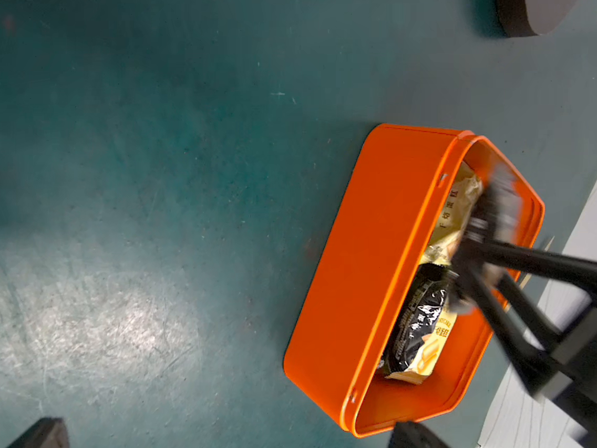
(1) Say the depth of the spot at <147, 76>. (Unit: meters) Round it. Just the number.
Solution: 0.13
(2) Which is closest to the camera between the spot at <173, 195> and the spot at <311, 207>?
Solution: spot at <173, 195>
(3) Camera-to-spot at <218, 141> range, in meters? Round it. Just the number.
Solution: 0.17
